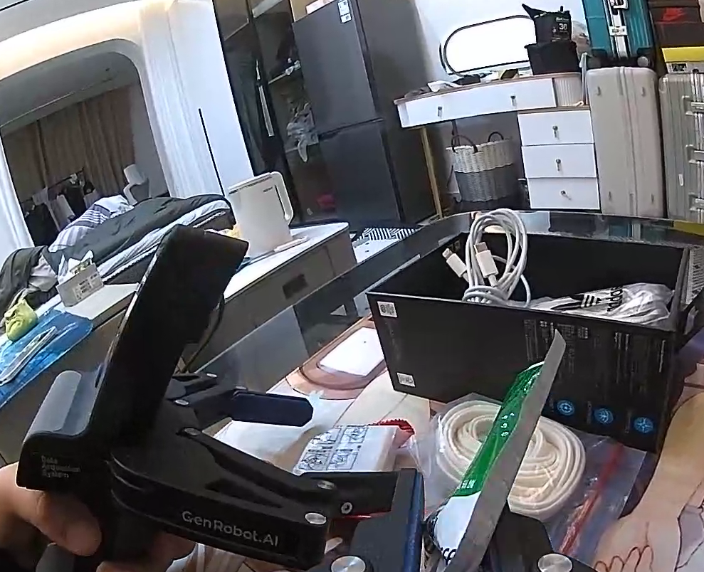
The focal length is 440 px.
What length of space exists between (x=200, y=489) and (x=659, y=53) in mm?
2057

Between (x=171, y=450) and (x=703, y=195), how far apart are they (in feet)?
6.35

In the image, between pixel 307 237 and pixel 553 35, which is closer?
pixel 307 237

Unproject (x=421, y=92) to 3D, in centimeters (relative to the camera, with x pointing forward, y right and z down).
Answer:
(211.3, 30.7, -102.2)

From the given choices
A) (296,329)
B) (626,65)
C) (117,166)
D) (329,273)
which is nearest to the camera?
(296,329)

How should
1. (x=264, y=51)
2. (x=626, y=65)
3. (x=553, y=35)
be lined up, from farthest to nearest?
1. (x=264, y=51)
2. (x=553, y=35)
3. (x=626, y=65)

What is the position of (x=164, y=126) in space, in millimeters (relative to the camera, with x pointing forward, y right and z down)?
(3396, -1671, -1437)

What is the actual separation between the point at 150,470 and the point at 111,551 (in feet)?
0.21

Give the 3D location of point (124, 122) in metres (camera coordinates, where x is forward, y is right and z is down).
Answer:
(4.443, -2.770, -2.044)

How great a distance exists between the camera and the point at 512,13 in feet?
6.35

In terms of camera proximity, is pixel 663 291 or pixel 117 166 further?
pixel 117 166

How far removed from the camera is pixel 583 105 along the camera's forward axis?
1598 millimetres

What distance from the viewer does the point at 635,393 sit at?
167 millimetres

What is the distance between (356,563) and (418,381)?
0.20 metres

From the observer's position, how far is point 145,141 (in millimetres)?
4172

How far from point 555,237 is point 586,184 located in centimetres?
175.0

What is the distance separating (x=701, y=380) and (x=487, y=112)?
6.430ft

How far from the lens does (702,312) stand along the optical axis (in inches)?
7.29

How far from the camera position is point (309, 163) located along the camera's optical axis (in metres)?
2.88

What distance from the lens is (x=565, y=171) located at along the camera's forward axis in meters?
1.77

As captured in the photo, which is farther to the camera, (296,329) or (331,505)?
(296,329)

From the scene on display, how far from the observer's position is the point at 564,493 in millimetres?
157

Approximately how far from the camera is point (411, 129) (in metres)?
2.37
